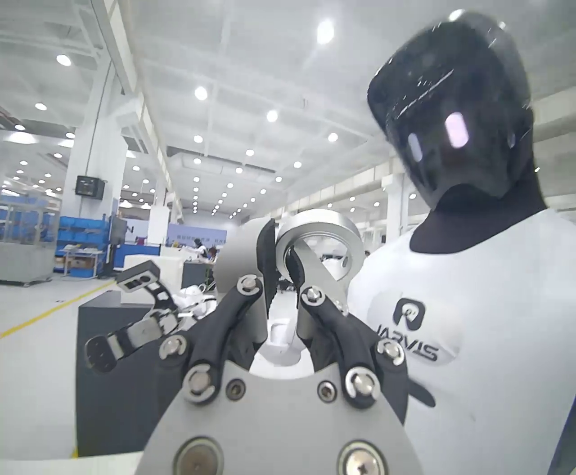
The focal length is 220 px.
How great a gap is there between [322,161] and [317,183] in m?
1.134

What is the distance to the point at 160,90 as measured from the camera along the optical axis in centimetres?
533.7

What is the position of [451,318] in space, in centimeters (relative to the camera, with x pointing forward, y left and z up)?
(18.4, -15.2, -6.9)

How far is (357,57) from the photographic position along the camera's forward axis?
413.4 cm

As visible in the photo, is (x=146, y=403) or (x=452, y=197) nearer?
(x=452, y=197)

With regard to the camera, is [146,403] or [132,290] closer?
[132,290]

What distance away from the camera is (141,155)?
6.882 metres

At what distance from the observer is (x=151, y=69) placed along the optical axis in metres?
4.816

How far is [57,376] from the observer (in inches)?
67.03

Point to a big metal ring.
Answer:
[321, 221]

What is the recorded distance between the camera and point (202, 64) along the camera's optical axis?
461.6 cm

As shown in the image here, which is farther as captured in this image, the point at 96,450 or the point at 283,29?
the point at 283,29

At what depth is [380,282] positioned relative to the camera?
0.903 feet

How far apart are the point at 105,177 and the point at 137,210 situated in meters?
2.643

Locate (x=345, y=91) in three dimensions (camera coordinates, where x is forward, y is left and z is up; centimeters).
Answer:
(488.1, -151.2, 347.7)

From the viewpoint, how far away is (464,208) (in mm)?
270

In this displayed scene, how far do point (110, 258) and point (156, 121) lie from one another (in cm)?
426.5

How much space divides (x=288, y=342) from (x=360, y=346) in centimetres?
56.8
